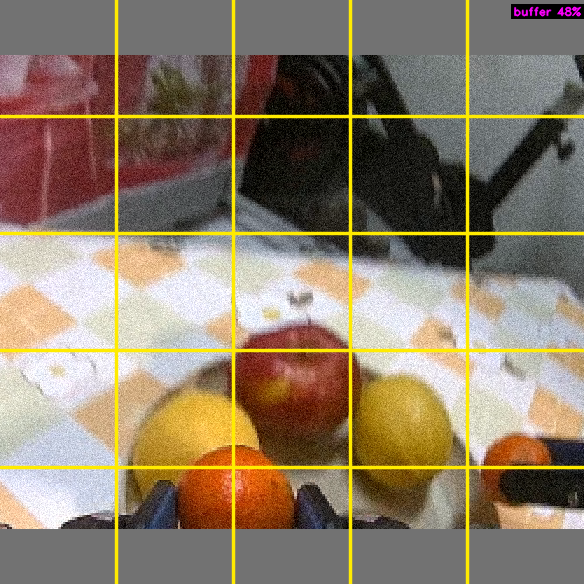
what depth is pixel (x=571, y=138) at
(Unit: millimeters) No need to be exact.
1194 millimeters.
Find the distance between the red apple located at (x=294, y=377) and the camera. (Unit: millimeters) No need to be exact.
245 millimeters.
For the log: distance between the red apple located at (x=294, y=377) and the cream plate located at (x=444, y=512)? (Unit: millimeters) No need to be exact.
120 millimeters.
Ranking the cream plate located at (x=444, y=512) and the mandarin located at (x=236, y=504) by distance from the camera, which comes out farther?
The cream plate.
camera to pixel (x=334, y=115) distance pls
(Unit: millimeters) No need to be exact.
1224 millimeters.
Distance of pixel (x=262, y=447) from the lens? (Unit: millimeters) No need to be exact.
268 millimeters.
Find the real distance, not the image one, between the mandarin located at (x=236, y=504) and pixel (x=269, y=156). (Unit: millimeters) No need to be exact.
1326 millimeters.
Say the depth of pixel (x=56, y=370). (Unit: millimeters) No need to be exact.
274 millimeters.
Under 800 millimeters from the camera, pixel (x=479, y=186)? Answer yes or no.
No.
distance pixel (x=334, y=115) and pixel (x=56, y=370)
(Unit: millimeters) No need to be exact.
1092 millimeters.
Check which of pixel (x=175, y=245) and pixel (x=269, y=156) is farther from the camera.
Pixel (x=269, y=156).
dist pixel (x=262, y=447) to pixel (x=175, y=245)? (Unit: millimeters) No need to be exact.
205 millimeters.
